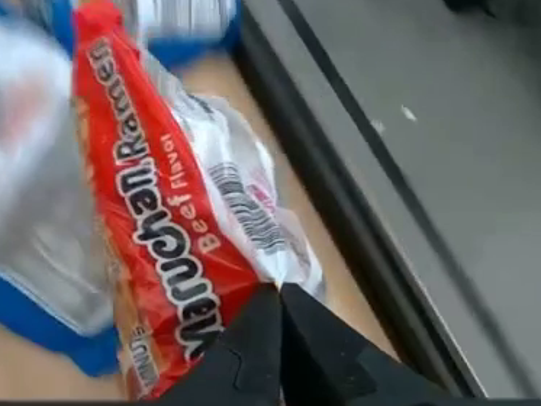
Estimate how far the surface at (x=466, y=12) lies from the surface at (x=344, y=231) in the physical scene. Approx. 239.1 centimetres.
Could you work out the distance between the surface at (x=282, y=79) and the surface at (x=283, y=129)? Approx. 3.1 centimetres.
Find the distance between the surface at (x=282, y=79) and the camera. Approx. 27.9 centimetres.
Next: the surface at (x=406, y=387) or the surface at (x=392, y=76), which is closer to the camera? The surface at (x=406, y=387).
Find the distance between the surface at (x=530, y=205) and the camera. Approx. 184.9 centimetres.
